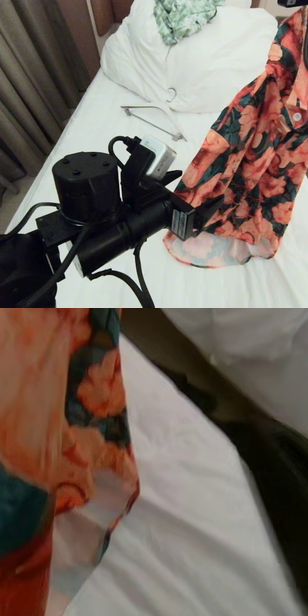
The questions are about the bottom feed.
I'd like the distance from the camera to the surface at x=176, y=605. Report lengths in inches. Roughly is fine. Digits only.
23
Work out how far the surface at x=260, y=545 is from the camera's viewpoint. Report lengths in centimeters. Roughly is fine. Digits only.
66
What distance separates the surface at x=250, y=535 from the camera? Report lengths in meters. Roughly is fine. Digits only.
0.67
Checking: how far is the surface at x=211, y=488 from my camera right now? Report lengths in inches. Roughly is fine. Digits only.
28
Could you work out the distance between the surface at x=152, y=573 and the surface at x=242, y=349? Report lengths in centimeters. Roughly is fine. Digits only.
64
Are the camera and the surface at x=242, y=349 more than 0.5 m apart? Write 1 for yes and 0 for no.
1
